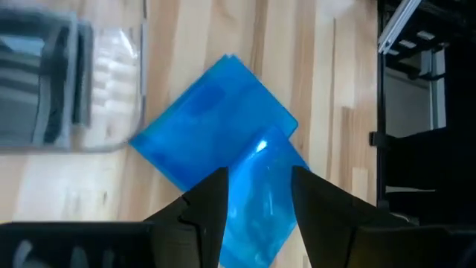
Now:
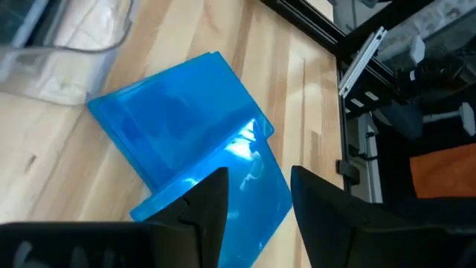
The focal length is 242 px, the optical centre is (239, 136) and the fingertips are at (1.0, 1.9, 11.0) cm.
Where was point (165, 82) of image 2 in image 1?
[188, 107]
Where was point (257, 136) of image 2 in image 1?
[278, 140]
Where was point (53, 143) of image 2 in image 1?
[115, 179]
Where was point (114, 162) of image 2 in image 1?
[161, 184]
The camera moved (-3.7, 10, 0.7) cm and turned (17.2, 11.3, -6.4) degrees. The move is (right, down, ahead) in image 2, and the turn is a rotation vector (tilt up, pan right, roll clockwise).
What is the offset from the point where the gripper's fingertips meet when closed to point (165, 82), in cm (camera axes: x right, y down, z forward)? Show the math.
Same point in image 1: (188, 107)
Lens distortion: small
Without the rotation = (188, 107) rotated by (-17.2, -11.3, 6.4) degrees = (134, 172)
Disparity in y = 172 - 82 = 90 px
Pixels from centre = 172 - 136 = 36 px
Depth = (focal length * move down - pixels from centre * move ahead) / disparity = (242 * 10 - 36 * 0.7) / 90 = (2420 - 25.2) / 90 = 2394.8 / 90 = 26.6 cm
Right of the camera = (x - centre x) * depth / focal length = (165 - 239) * 26.6 / 242 = -8.1 cm
Down from the camera = (y - centre y) * depth / focal length = (82 - 136) * 26.6 / 242 = -5.9 cm
Offset = (right, down, depth) - fingertips = (-8.1, -5.9, 26.6) - (1.0, 1.9, 11.0) = (-9.1, -7.8, 15.6) cm
Between the fingers? no
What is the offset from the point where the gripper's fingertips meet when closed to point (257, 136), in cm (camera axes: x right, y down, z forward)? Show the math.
Same point in image 1: (278, 140)
Lens distortion: small
Without the rotation = (278, 140) rotated by (-17.2, -11.3, 6.4) degrees = (226, 217)
Disparity in y = 217 - 136 = 81 px
Pixels from centre = 217 - 136 = 81 px
Depth = (focal length * move down - pixels from centre * move ahead) / disparity = (242 * 10 - 81 * 0.7) / 81 = (2420 - 56.7) / 81 = 2363.3 / 81 = 29.2 cm
Right of the camera = (x - centre x) * depth / focal length = (257 - 239) * 29.2 / 242 = 2.2 cm
Down from the camera = (y - centre y) * depth / focal length = (136 - 136) * 29.2 / 242 = 0.0 cm
Offset = (right, down, depth) - fingertips = (2.2, 0.0, 29.2) - (1.0, 1.9, 11.0) = (1.2, -1.9, 18.2) cm
Between the fingers? no
